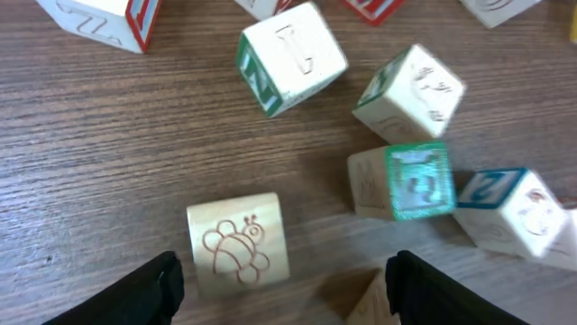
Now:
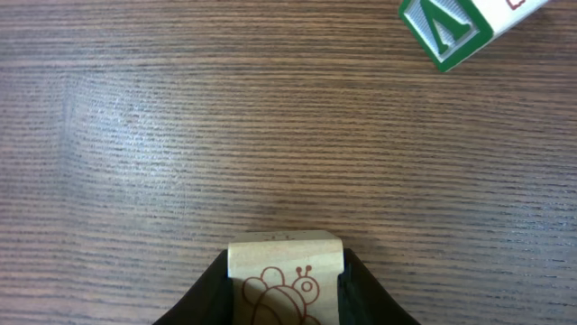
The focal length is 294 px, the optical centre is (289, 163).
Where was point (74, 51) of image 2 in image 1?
out of view
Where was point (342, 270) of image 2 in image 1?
on the gripper
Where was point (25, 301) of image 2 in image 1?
out of view
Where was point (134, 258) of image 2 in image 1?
out of view
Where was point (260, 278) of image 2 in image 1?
moved
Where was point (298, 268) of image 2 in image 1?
moved
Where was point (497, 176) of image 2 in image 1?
out of view
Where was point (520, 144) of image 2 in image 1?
out of view
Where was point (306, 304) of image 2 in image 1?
moved
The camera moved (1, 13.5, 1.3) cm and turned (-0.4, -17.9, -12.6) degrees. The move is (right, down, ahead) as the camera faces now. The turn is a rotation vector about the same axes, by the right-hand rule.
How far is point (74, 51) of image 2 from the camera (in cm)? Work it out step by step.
Match in image 1: out of view, so can't triangulate
Depth by eye ≈ 11.6 cm
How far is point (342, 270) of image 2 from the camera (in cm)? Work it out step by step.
Match in image 1: it moves with the camera, so can't triangulate
Depth by eye ≈ 7.8 cm
